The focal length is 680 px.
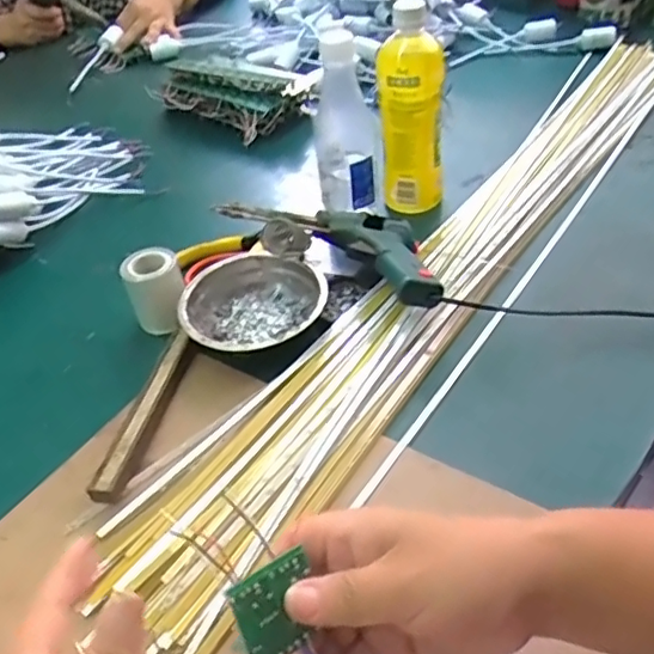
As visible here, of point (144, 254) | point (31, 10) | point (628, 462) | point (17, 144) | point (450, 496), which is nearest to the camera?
point (450, 496)

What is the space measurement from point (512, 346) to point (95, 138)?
61.6cm

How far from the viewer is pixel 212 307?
611 millimetres

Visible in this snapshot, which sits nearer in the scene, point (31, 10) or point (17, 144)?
point (17, 144)

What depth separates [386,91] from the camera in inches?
24.47

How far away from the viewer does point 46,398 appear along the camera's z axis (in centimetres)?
58.0

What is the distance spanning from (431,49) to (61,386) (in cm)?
43.8

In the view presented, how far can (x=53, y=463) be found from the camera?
0.532 meters

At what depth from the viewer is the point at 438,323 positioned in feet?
1.854

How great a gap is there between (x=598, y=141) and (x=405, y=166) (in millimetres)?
225

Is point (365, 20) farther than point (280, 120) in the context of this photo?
Yes

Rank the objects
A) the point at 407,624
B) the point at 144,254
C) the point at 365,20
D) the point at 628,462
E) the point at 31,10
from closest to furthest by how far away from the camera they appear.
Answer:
the point at 407,624
the point at 628,462
the point at 144,254
the point at 365,20
the point at 31,10

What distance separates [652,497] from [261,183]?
85.3cm

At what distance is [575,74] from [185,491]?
25.76 inches

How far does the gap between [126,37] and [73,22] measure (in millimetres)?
172

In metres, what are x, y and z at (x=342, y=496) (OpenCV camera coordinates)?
(0.011, 0.117, 0.467)

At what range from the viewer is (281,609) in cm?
28.9

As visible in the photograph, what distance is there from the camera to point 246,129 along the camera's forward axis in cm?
83.0

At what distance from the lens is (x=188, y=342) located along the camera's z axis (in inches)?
22.66

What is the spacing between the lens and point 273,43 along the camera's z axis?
0.979m

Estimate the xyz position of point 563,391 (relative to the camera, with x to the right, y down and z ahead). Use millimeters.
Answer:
(187, 51, 533)

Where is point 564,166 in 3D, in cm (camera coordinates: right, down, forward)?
(25.0, -16.8, 70.5)

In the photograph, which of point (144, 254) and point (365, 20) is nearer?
point (144, 254)
